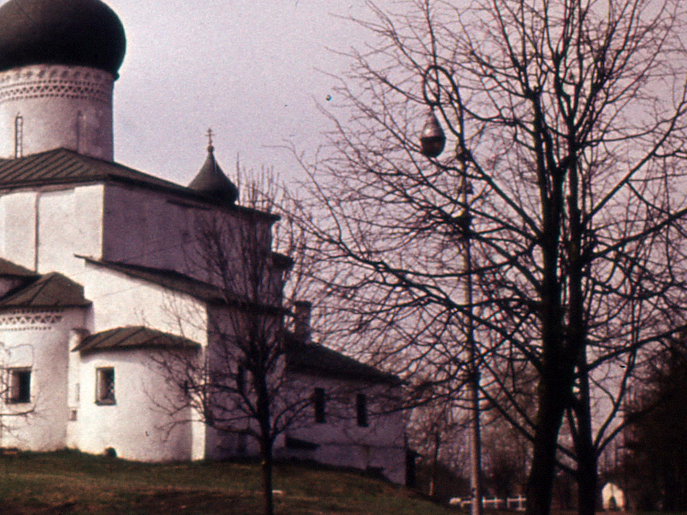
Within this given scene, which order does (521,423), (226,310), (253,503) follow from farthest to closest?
1. (226,310)
2. (253,503)
3. (521,423)

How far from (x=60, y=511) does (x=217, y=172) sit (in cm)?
3065

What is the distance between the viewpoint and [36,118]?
5874 centimetres

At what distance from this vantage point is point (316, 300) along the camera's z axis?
14897 millimetres

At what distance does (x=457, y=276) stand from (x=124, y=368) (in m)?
37.0

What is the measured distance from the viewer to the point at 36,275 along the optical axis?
178 ft

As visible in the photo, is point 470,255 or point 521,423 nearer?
point 470,255

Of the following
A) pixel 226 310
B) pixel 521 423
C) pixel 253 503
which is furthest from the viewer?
pixel 226 310

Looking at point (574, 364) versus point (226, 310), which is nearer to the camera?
point (574, 364)

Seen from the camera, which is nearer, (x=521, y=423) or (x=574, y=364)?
(x=574, y=364)

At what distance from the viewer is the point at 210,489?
137 ft

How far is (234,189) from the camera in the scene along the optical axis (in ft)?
218

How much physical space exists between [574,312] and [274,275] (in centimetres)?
2179

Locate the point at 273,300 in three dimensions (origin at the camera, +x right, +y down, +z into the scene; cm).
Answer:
(-156, 97, 3381)

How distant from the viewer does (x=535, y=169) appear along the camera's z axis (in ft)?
45.4

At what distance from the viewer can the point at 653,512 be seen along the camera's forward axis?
55253 millimetres

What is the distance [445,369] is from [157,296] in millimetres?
36501

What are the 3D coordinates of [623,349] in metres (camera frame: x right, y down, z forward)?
(2.78, 0.91, 15.45)

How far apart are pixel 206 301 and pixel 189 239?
8895 mm

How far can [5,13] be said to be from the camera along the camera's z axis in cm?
5850

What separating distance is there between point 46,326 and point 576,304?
40346 mm

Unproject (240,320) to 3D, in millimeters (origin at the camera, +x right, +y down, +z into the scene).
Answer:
(-2367, 1443, 34790)

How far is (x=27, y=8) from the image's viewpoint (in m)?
57.9
